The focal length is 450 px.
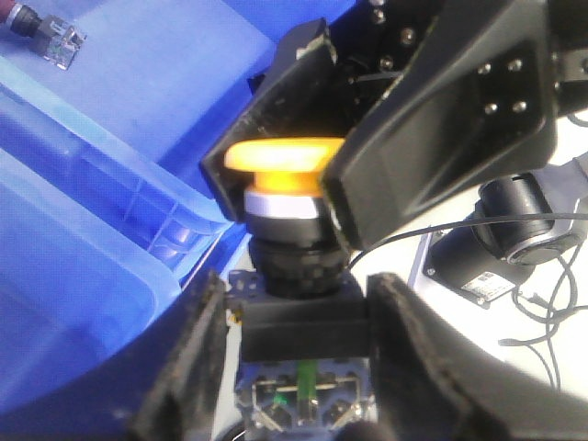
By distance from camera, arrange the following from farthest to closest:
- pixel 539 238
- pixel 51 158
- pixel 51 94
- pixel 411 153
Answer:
pixel 539 238 → pixel 51 158 → pixel 51 94 → pixel 411 153

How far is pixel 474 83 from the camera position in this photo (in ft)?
0.41

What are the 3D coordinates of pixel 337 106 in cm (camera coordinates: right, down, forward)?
(1.5, -3.2, 15.5)

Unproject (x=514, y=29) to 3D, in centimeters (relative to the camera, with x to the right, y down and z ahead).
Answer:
(5.4, -4.2, 11.1)

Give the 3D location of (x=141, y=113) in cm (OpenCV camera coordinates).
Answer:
(-17.0, -9.6, 49.9)

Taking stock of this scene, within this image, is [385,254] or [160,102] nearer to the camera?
[160,102]

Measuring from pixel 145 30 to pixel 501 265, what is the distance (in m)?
0.51

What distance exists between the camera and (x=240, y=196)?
0.13m

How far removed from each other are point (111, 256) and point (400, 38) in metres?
0.19

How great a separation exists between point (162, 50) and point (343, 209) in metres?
0.53

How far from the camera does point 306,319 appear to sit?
109mm

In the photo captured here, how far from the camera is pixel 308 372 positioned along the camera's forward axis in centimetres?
11.1

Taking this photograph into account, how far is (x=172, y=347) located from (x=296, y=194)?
4.1 cm

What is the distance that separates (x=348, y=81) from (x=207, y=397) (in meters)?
0.11

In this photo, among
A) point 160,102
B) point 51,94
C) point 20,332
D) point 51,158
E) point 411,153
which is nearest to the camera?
point 411,153

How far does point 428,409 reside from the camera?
7.3 cm

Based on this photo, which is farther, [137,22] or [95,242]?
[137,22]

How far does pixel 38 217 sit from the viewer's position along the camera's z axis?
0.26 meters

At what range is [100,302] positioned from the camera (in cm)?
30.6

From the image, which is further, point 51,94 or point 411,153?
point 51,94

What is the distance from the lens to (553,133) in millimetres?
128

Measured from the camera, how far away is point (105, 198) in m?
0.33

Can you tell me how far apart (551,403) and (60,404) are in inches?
2.55
